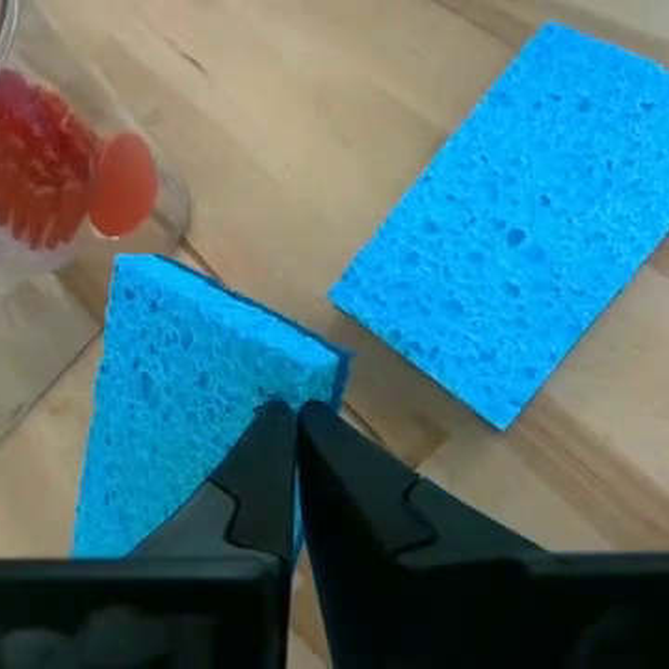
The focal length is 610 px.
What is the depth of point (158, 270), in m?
0.138
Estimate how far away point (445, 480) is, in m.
0.170
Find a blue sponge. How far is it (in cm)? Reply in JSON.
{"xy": [597, 140], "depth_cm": 15.9}
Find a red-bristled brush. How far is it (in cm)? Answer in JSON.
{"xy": [60, 179], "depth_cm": 16.2}
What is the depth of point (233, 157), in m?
0.220
